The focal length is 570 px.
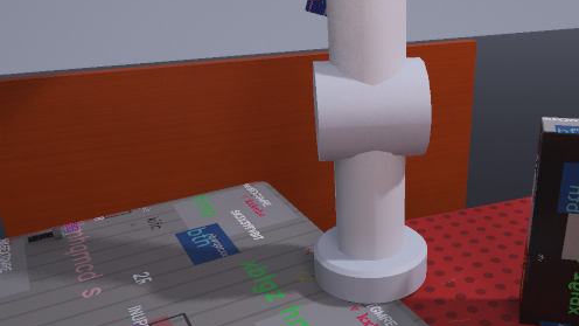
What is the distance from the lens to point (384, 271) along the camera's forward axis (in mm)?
489

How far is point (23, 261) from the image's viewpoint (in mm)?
631

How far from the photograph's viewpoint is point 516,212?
2.122 ft

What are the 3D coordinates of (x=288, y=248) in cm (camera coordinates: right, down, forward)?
(0.0, 9.1, 61.0)

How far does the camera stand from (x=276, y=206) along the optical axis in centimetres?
71.0

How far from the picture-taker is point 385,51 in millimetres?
446

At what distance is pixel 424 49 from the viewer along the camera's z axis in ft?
3.07

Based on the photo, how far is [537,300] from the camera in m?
0.44

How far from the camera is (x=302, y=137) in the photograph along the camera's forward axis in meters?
0.94

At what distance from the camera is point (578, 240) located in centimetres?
41.2
